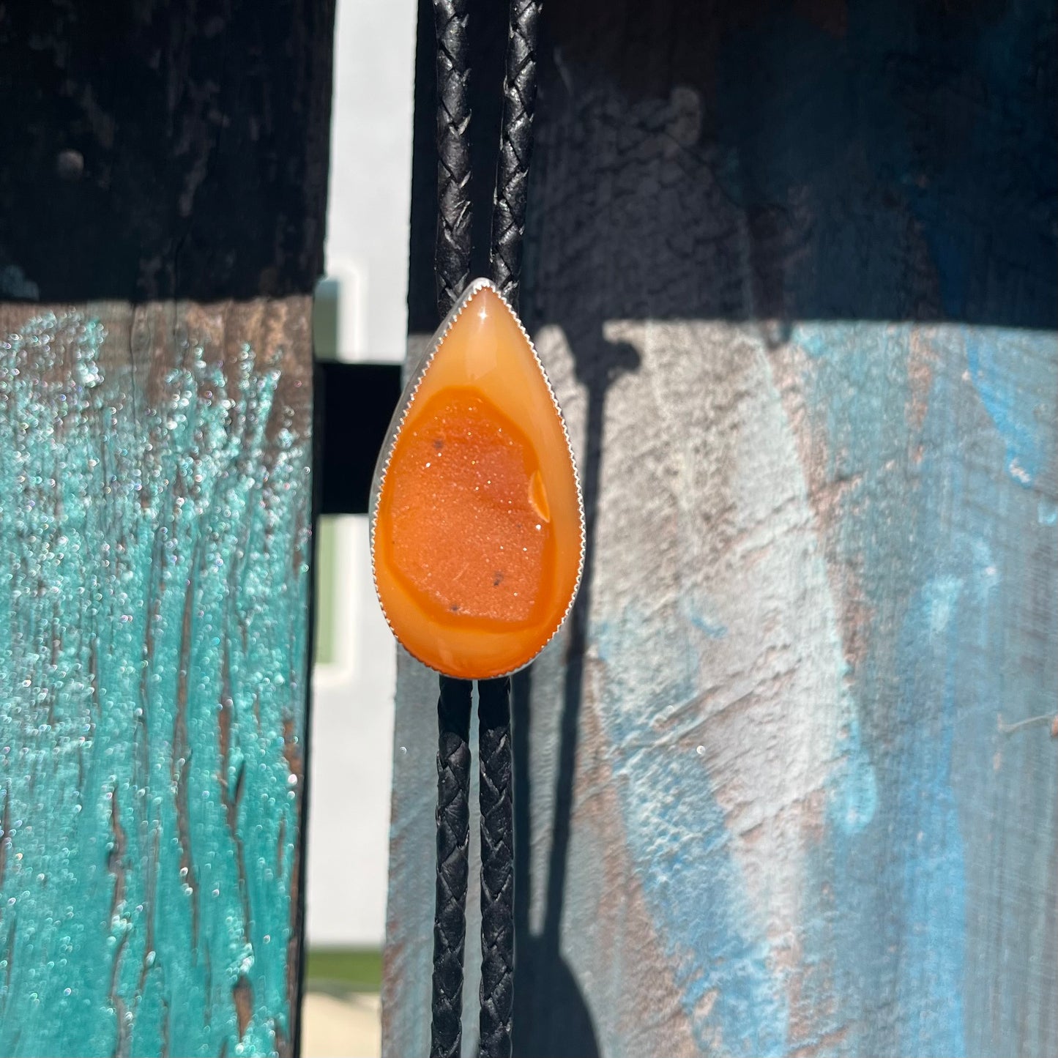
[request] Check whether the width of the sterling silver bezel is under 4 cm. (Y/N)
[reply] Y
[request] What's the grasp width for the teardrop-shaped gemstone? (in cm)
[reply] It's about 2.6 cm across.
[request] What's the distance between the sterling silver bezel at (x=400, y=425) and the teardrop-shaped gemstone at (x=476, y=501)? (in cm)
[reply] I get 1.4 cm.
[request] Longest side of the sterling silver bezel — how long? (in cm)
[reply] Probably 4.9 cm.
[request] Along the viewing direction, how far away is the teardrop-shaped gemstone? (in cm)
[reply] The camera is 24.2 cm from the teardrop-shaped gemstone.
